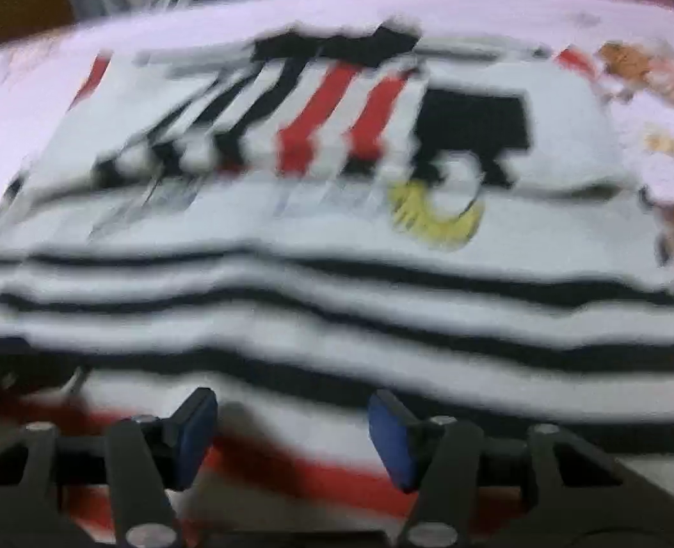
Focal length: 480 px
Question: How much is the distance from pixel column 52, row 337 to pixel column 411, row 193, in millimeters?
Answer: 204 mm

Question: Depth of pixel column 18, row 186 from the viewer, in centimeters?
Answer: 30.6 cm

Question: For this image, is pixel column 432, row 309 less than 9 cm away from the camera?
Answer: No

